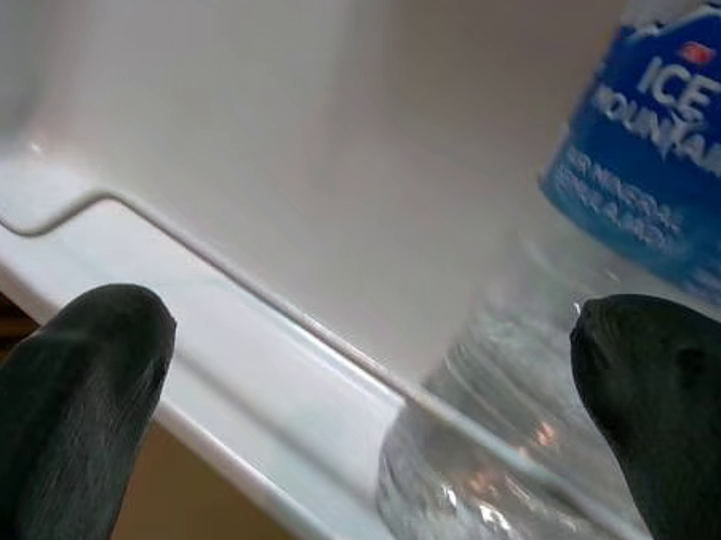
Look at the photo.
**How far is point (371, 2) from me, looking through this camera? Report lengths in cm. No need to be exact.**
about 19 centimeters

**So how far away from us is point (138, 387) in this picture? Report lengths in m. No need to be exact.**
about 0.09 meters

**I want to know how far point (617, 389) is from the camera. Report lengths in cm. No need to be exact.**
about 9 centimeters

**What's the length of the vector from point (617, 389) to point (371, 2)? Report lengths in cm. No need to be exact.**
about 14 centimeters

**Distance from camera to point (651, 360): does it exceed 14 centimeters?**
no

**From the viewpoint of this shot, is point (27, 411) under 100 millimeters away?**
yes

